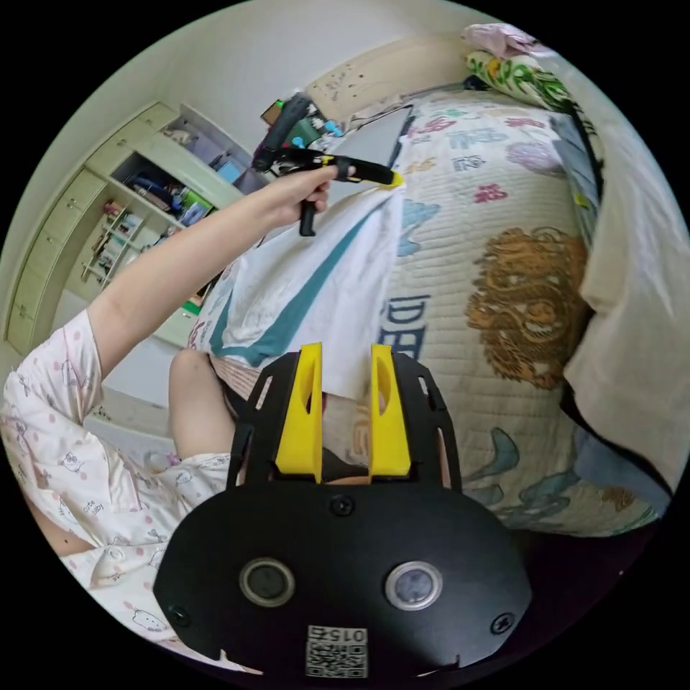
Give me the range from the camera to the point at 483,243. Report lengths in cm. No need to be exact. Return JSON.
Answer:
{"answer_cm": 25}
is the point at 269,337 closer than 60cm to the camera
Return JSON.
Answer:
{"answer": true}
Does the point at 284,322 fall at a range of less than 28cm from the camera? Return JSON.
Answer:
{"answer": false}
Determine whether the point at 257,278 is located at a distance greater than 150cm from the camera. Return JSON.
Answer:
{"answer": false}
How much distance separates the camera from the point at 484,484 in cm? No need to be exact. Return JSON.
Answer:
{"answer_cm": 17}
From the point at 269,337, how far is the point at 284,322 in cm? No need to be exact. Return JSON.
Answer:
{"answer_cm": 5}
The point at 257,278 is how far from the point at 199,322 in cm? No need to be exact. Return JSON.
Answer:
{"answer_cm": 77}
